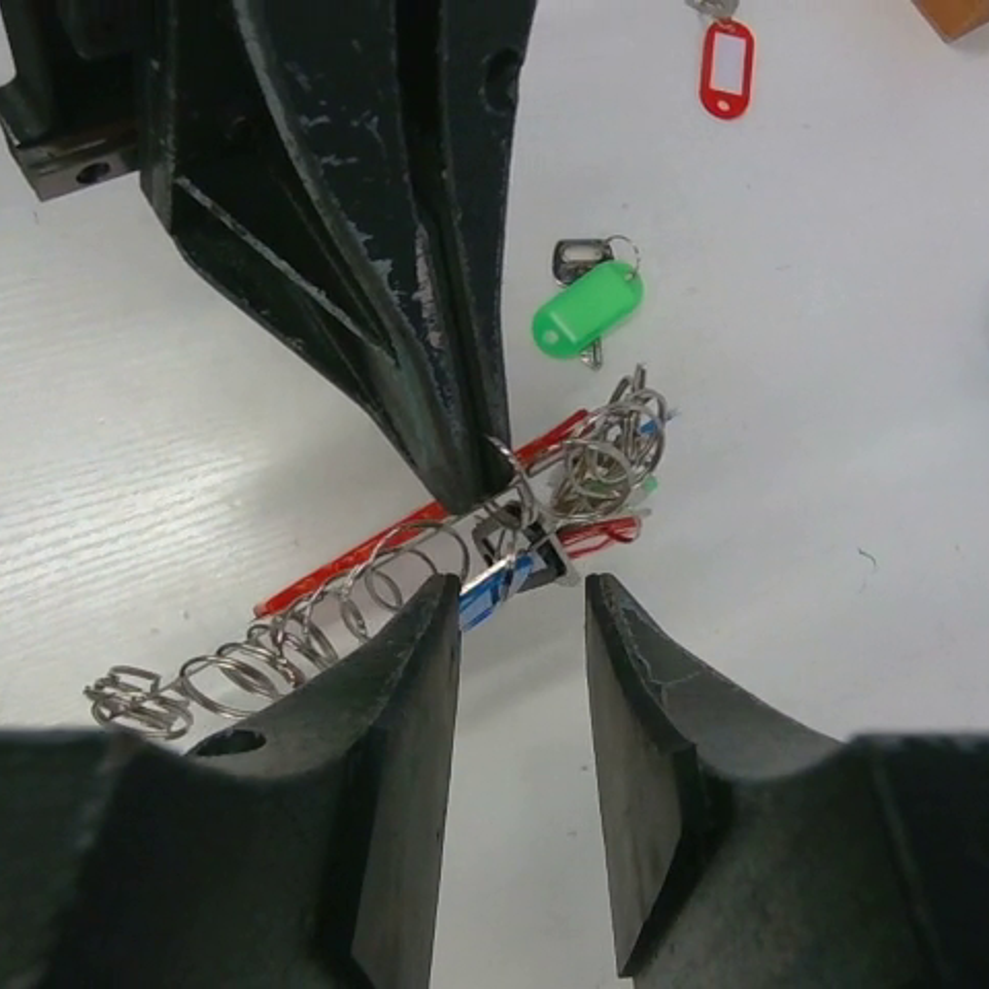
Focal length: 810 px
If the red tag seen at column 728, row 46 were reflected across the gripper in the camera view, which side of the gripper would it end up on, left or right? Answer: left
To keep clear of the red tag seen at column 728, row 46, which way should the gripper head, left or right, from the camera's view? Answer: left
